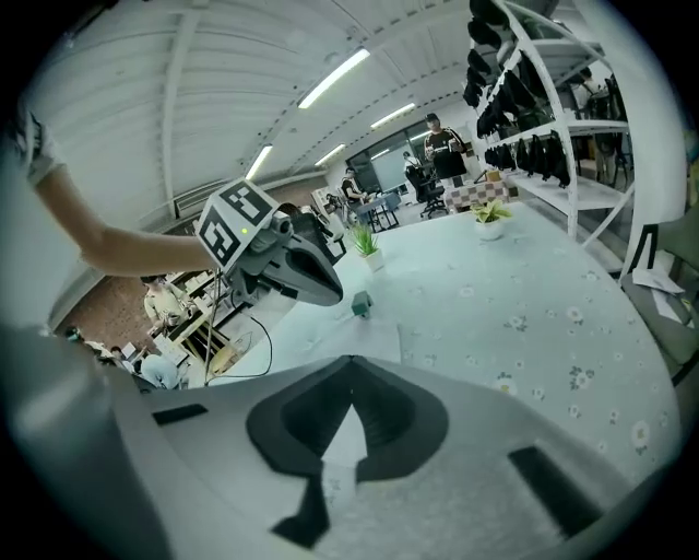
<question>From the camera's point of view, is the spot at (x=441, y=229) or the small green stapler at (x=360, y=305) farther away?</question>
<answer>The spot at (x=441, y=229).</answer>
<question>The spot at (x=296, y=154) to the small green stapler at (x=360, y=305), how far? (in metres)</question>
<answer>About 5.483 m.</answer>
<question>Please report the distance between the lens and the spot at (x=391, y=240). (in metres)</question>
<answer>About 0.562 m.</answer>
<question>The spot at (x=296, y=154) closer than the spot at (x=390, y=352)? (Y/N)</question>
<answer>N.</answer>
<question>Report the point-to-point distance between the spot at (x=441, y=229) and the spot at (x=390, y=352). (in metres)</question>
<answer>About 0.422 m.</answer>
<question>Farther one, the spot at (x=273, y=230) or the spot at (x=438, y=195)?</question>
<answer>The spot at (x=438, y=195).</answer>
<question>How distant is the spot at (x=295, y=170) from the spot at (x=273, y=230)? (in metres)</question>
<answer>About 5.739 m.</answer>
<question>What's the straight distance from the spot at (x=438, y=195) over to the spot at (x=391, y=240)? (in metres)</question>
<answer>About 3.448 m.</answer>
